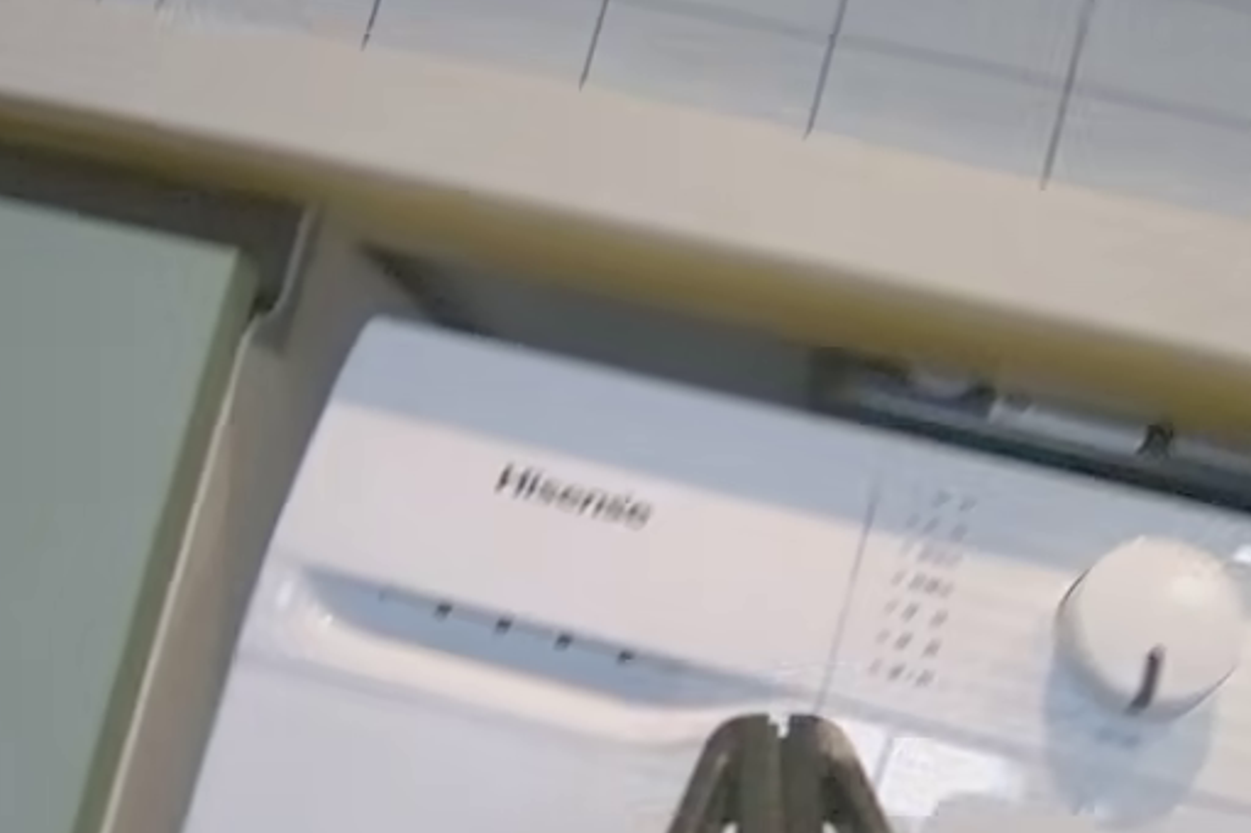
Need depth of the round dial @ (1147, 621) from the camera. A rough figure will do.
0.36 m

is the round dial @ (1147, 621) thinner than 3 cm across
No

